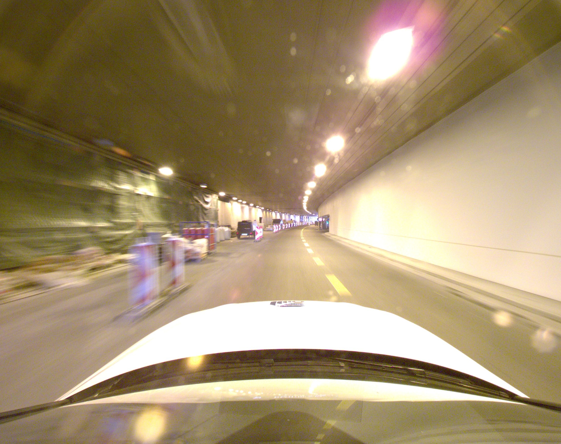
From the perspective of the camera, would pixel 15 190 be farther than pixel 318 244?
No

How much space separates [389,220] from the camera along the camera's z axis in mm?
9485

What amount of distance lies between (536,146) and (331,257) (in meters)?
6.30

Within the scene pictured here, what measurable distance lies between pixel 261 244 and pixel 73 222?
9.64 m

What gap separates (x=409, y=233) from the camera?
26.2 feet

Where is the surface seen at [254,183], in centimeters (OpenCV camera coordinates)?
(-221, -276, 1558)

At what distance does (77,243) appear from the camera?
23.1 feet

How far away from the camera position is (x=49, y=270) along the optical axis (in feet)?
18.4

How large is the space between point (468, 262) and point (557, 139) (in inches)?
117

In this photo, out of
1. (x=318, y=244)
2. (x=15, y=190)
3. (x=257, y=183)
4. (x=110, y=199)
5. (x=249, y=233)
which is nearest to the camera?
(x=15, y=190)

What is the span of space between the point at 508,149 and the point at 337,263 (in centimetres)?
511

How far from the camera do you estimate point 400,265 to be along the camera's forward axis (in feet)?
23.2

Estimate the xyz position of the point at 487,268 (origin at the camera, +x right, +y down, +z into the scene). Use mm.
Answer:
(4683, 1074, 4828)

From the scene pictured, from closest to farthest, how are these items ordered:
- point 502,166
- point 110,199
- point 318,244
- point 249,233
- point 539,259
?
point 539,259 < point 502,166 < point 110,199 < point 318,244 < point 249,233

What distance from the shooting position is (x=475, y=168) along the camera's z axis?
5.09 m

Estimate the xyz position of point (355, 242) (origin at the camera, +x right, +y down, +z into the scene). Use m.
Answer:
(4.67, 1.39, 13.76)

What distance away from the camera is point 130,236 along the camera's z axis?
30.7ft

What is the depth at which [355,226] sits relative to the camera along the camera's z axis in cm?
1461

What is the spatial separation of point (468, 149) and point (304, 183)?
1133 centimetres

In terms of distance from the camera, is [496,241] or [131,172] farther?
[131,172]

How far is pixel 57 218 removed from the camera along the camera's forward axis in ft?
21.7

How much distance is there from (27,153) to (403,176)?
476 inches

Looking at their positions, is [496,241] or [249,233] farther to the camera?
[249,233]
